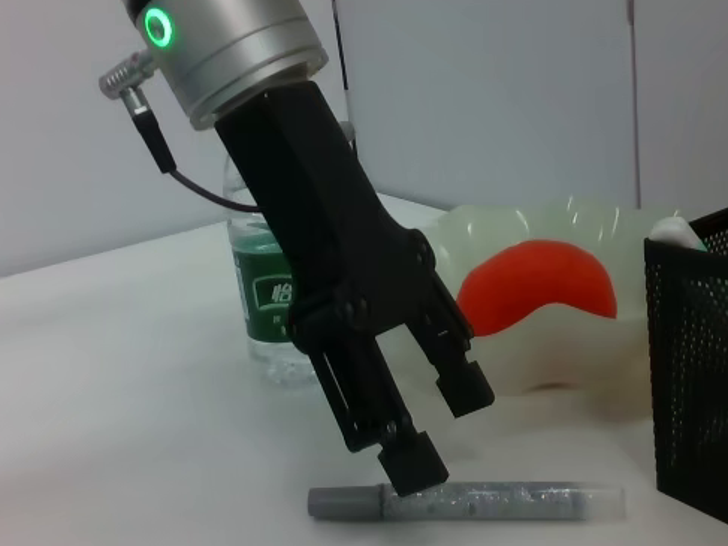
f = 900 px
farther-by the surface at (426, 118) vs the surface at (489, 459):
41.5 cm
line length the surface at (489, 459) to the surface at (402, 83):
50.9 cm
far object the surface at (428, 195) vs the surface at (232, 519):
The surface at (428, 195)
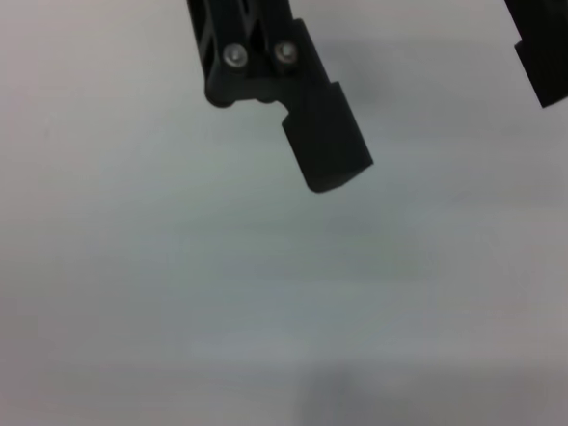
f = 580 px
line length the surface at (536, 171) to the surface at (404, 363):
9.2 cm
